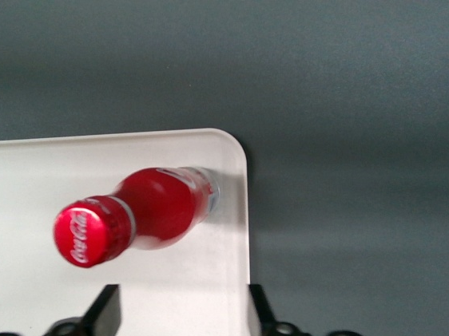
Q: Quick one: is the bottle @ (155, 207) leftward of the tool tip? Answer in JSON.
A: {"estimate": true}
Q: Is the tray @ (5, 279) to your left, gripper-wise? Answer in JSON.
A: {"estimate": true}
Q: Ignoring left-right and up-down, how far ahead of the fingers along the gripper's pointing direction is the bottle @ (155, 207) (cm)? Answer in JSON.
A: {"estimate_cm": 2.6}
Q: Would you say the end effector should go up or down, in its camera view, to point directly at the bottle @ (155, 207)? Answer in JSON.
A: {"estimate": "up"}
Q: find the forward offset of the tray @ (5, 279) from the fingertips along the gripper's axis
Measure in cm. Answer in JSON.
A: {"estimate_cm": 17.3}
